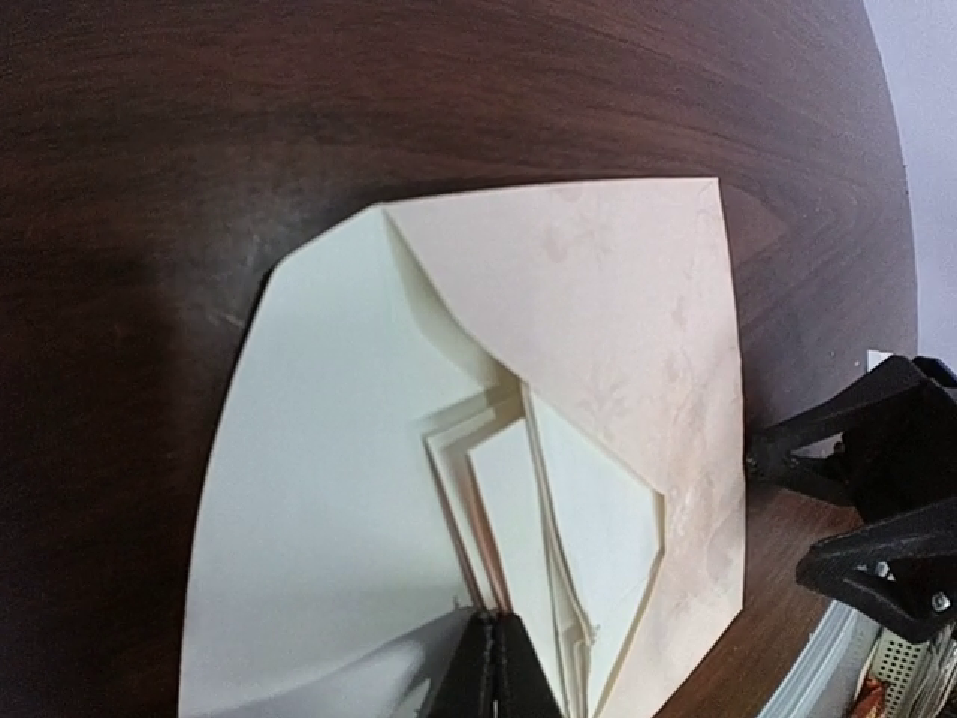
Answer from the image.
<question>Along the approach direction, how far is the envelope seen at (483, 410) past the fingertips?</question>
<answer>15 mm</answer>
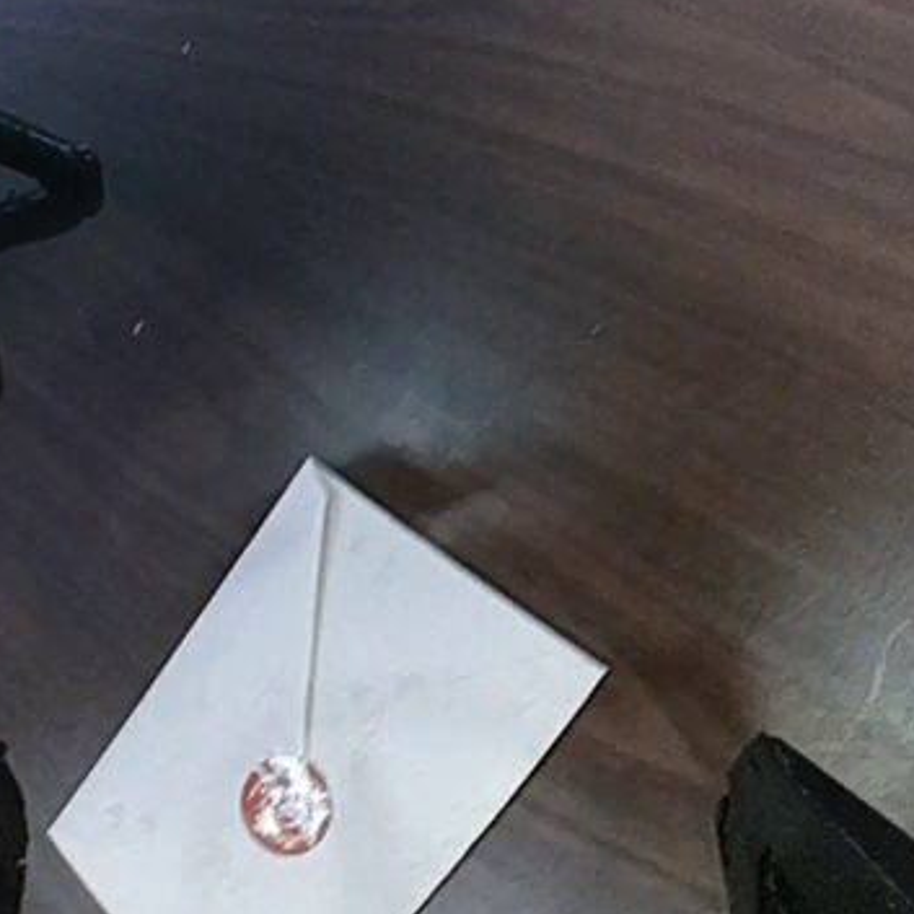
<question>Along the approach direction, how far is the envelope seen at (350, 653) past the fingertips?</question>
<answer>121 mm</answer>
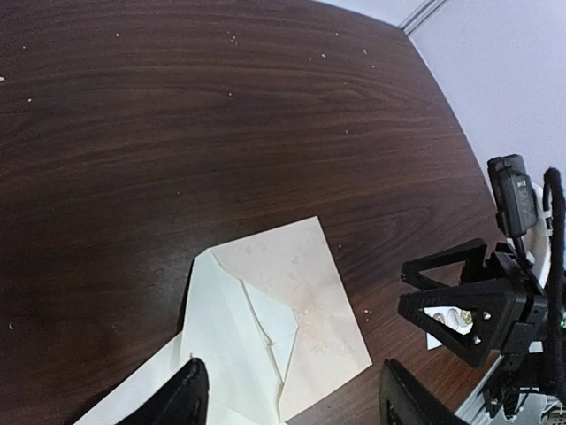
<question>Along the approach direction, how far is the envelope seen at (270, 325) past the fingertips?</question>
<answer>118 mm</answer>
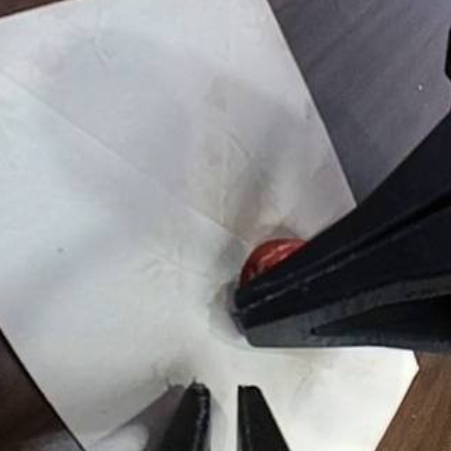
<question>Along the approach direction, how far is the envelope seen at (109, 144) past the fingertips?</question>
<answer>26 mm</answer>
